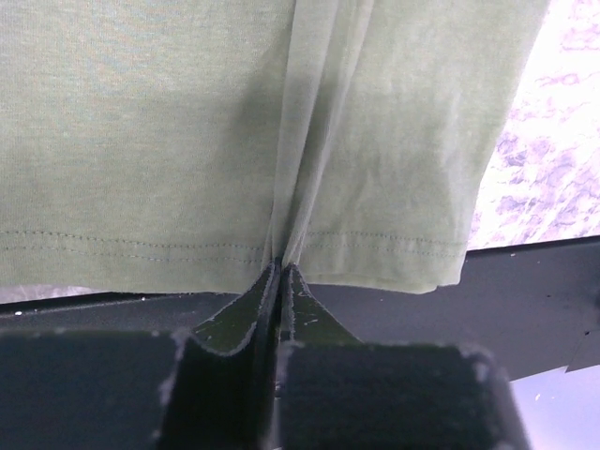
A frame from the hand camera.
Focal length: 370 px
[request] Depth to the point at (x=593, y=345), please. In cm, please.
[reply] Approximately 30.6 centimetres.
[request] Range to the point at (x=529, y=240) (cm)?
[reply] Somewhere near 23.3 centimetres.
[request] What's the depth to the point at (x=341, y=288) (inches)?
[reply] Maybe 7.7 inches.
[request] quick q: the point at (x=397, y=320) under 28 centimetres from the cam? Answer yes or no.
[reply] yes
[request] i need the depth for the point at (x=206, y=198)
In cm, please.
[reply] It's roughly 15.2 centimetres from the lens.
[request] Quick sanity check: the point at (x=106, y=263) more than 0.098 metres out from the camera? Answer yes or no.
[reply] yes
